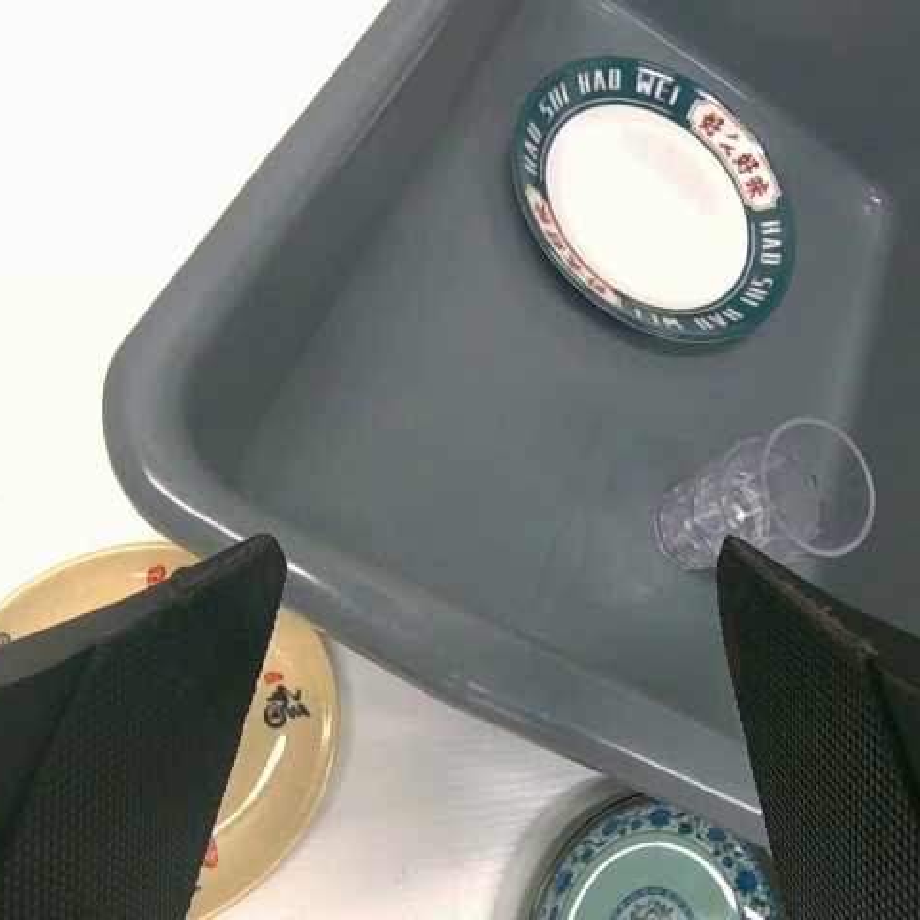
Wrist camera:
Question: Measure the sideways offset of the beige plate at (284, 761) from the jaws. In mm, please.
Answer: left: 98

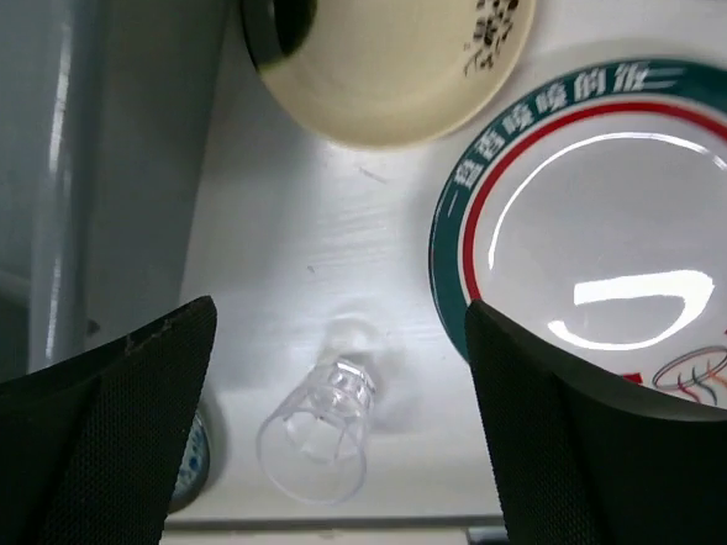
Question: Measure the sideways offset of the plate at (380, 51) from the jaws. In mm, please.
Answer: right: 17

